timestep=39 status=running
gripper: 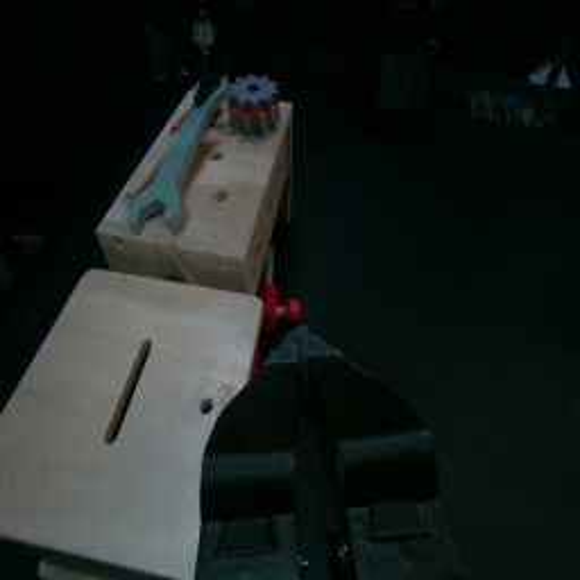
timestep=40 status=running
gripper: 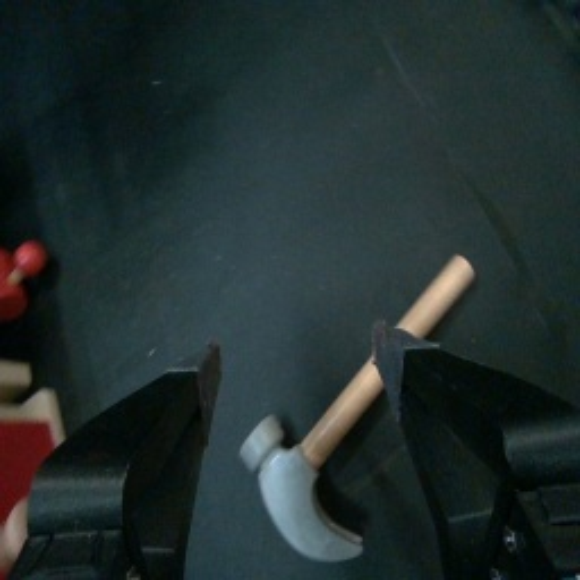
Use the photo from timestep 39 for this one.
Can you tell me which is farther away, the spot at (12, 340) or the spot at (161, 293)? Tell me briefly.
Farther: the spot at (12, 340)
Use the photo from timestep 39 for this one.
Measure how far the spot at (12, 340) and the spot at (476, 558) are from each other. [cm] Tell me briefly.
Looks like 49.6 centimetres.
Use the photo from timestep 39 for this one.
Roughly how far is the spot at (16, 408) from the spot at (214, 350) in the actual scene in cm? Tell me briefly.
It comes to 12.6 centimetres.
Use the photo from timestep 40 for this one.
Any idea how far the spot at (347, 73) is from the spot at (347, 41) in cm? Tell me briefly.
Around 1.9 centimetres.
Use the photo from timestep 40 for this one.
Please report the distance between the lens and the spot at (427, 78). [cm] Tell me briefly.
Somewhere near 23.5 centimetres.
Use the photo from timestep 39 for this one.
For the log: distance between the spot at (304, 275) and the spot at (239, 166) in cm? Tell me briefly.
Around 14.1 centimetres.
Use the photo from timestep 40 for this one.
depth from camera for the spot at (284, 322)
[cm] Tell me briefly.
That's 23.1 centimetres.
